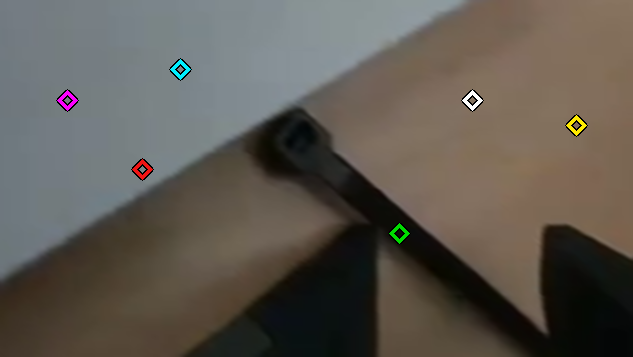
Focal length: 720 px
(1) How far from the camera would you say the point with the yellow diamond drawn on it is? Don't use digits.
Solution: One hundred twenty millimetres
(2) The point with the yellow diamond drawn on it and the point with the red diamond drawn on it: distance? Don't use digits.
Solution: Seventy-two millimetres
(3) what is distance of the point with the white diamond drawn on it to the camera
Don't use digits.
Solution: One hundred fourteen millimetres
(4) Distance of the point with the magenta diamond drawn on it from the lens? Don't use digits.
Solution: Ninety millimetres
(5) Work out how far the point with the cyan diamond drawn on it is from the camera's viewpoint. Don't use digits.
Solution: Ninety-five millimetres
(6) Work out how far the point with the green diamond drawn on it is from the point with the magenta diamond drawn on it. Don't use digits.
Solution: Forty-nine millimetres
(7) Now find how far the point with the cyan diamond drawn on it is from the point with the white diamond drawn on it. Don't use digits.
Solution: Forty-seven millimetres
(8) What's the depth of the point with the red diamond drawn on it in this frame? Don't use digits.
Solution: Ninety-two millimetres
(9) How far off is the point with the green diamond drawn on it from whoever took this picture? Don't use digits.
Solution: One hundred seven millimetres
